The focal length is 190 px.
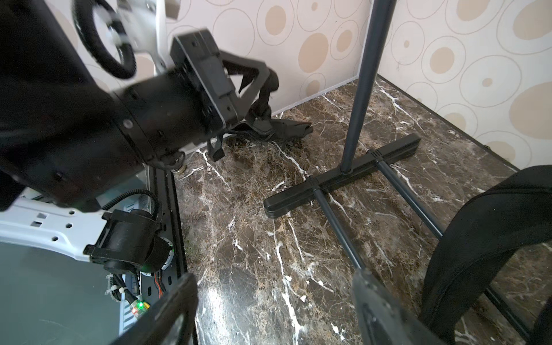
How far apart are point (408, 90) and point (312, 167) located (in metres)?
0.41

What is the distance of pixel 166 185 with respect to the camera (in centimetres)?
51.2

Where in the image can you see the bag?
(287, 131)

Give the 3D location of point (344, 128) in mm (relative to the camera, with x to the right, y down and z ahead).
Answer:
(195, -113, 541)

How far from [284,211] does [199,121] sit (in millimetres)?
293

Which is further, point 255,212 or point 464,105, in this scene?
point 464,105

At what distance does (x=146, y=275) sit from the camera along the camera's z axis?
1.239 feet

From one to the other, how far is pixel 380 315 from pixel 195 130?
16.4 centimetres

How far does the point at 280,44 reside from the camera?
1.731ft

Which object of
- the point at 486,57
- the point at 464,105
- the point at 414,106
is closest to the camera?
the point at 486,57

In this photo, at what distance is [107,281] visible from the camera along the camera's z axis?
39.6cm

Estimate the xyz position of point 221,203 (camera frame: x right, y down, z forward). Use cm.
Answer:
(-12.8, 7.2, 46.1)

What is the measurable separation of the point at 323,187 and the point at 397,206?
0.511ft

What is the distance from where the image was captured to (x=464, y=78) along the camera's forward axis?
0.47 m

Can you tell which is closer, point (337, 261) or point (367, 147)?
point (337, 261)

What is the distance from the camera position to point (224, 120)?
14.8 centimetres

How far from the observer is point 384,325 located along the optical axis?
7.3 centimetres

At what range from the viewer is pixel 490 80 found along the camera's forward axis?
1.386ft
